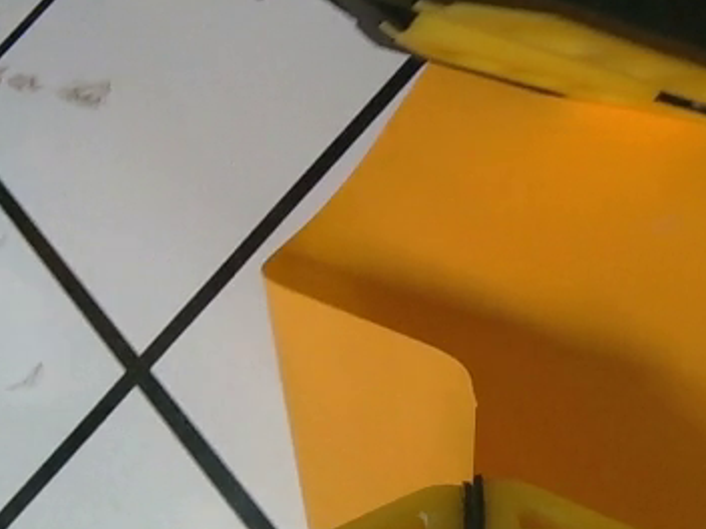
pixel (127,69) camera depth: 18.9 centimeters
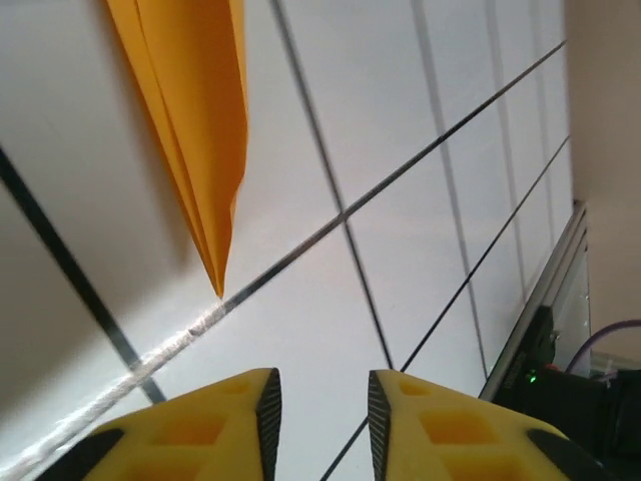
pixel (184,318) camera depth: 12.4 centimeters
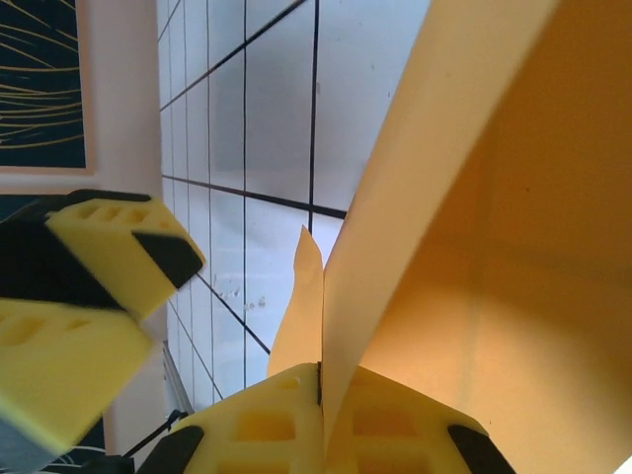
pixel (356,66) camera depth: 15.3 centimeters
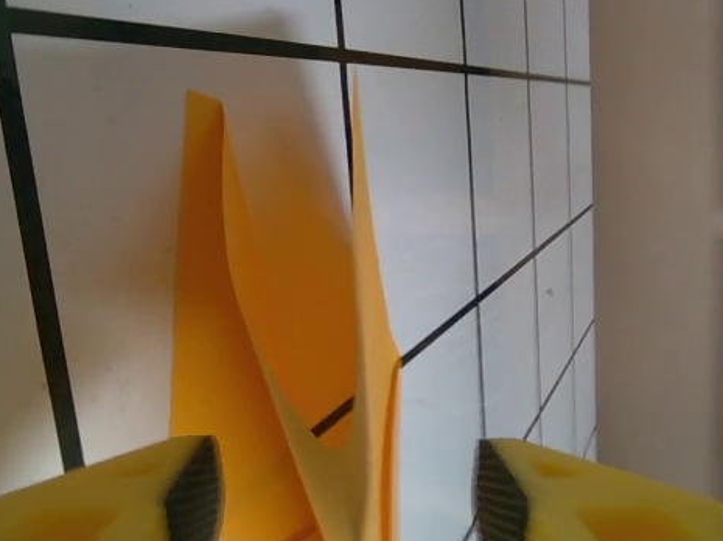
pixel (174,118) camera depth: 11.9 centimeters
